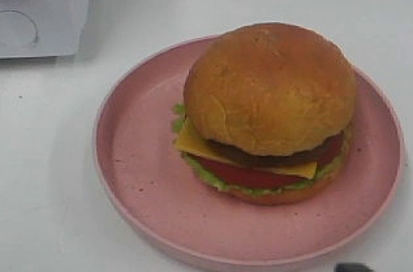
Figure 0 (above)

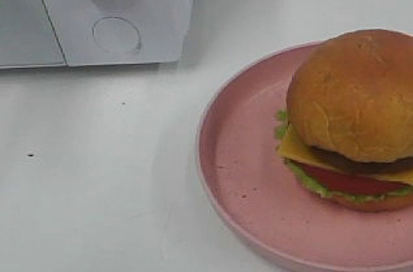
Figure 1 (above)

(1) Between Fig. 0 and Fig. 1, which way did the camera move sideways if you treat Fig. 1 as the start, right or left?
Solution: right
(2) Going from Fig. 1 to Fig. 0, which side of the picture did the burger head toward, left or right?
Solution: left
